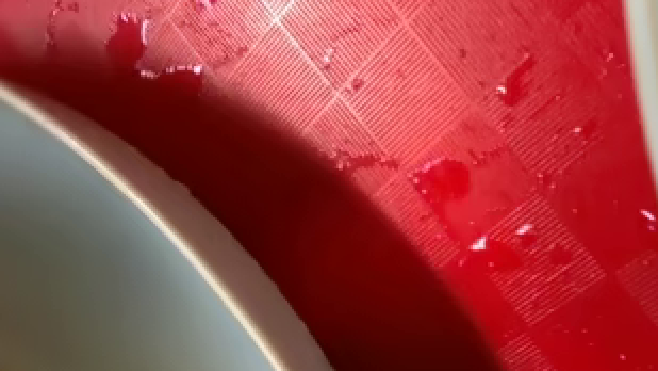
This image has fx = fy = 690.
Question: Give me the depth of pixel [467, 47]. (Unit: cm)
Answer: Roughly 8 centimetres.

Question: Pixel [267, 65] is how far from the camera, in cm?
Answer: 9 centimetres, roughly.

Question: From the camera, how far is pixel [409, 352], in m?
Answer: 0.09 metres, roughly.

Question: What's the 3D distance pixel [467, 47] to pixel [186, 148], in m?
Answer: My estimate is 0.04 metres.

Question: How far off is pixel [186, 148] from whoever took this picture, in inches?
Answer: The depth is 4 inches.

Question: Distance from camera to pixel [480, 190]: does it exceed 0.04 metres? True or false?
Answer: True.

